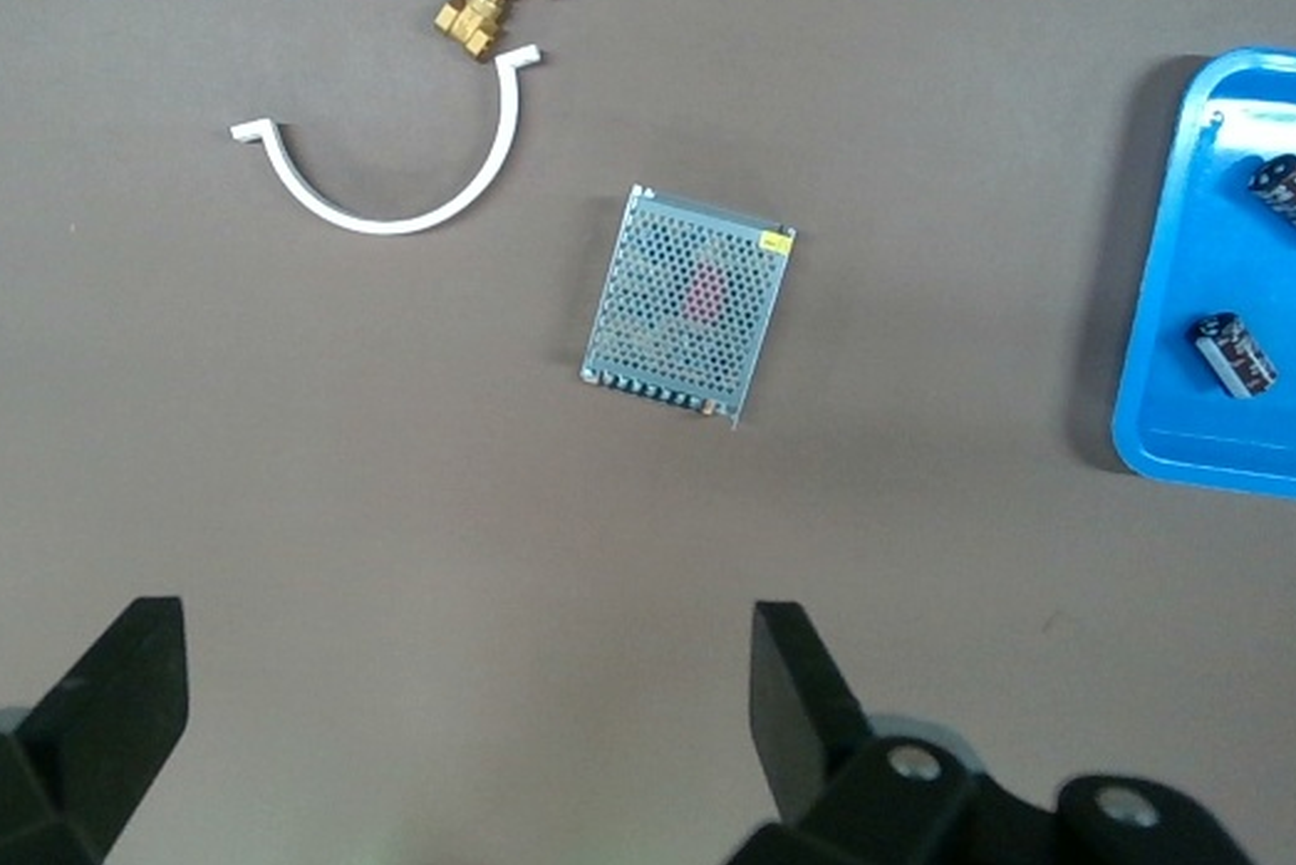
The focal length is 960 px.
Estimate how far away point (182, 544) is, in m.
0.665
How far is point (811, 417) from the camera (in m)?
0.628
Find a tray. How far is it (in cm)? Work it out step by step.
Location: (1222, 254)
Edge pixels: (1212, 63), (1212, 487)
Apparent span = 487 - 63 = 424 px
True span: about 25.8 cm
Distance from the camera = focal length * true span / apparent span = 960 * 25.8 / 424 = 58.4 cm
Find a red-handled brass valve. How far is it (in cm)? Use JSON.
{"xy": [474, 18], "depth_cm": 58.1}
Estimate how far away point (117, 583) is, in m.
0.672
